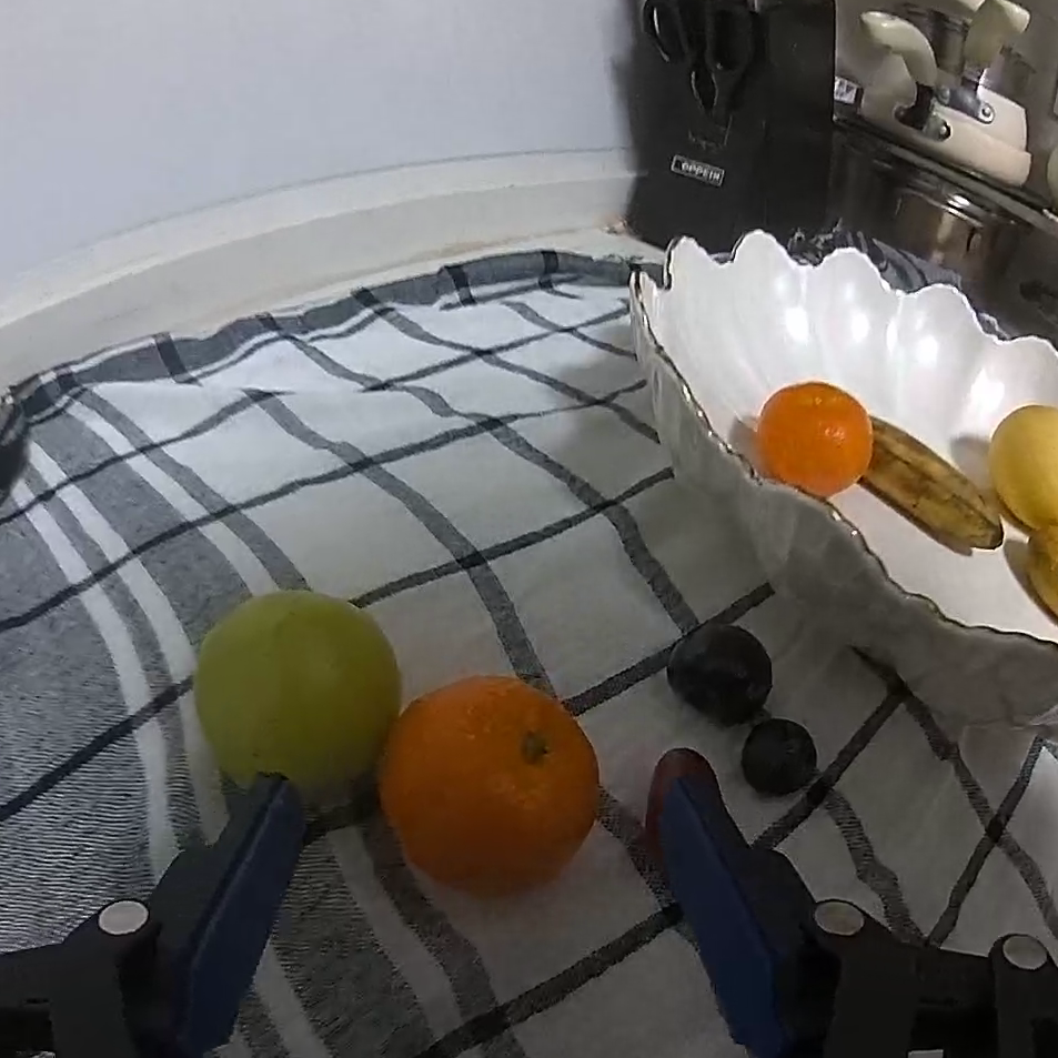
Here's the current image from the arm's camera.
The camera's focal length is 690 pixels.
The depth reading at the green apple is 13.7 centimetres.
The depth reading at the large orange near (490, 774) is 12.9 centimetres.
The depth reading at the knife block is 38.4 centimetres.
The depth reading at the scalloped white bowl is 27.8 centimetres.
